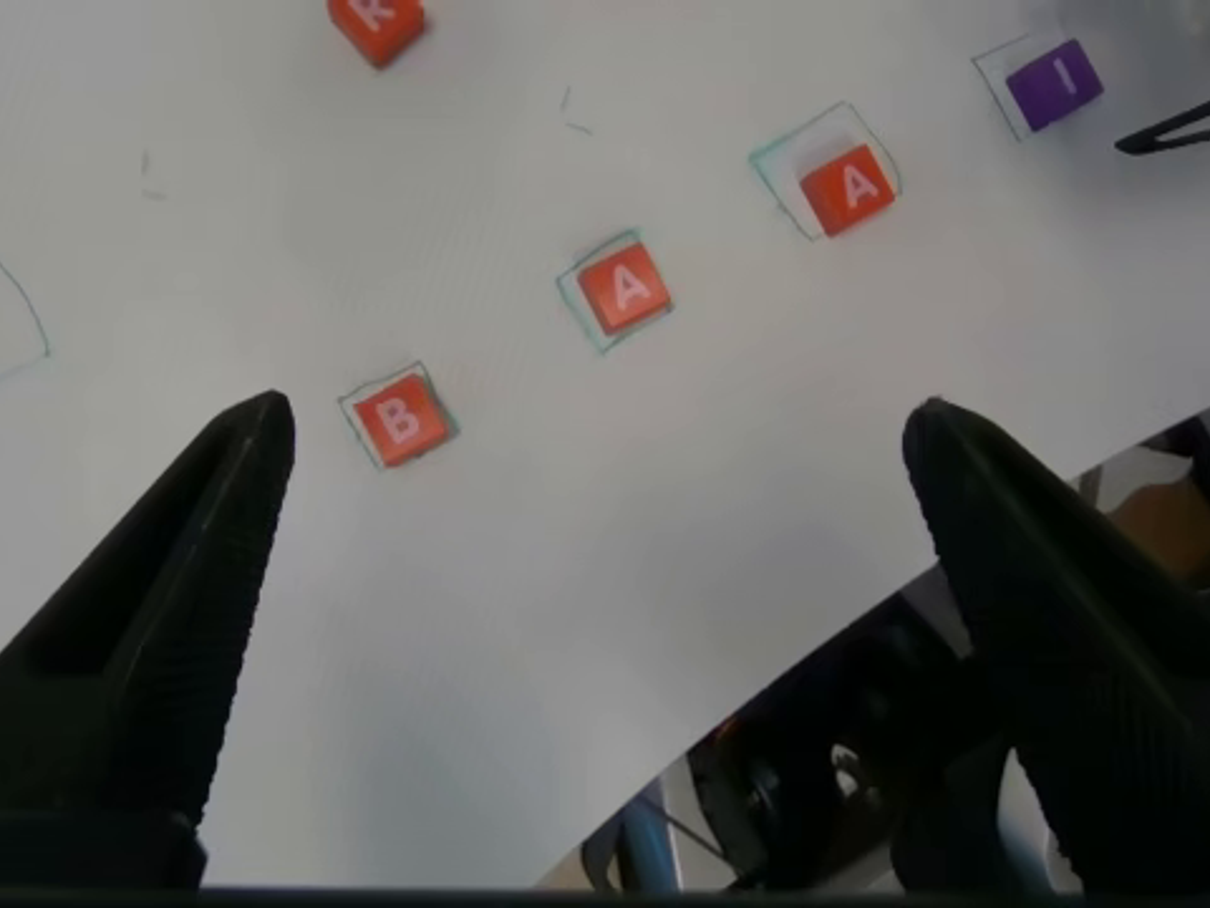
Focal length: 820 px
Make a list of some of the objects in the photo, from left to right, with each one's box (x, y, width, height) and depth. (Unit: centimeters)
1. red letter block: [355, 373, 94, 94]; 34.1 cm
2. red letter block: [580, 242, 91, 93]; 35.2 cm
3. red letter block: [802, 146, 93, 91]; 36.4 cm
4. purple letter block: [1008, 40, 94, 91]; 37.5 cm

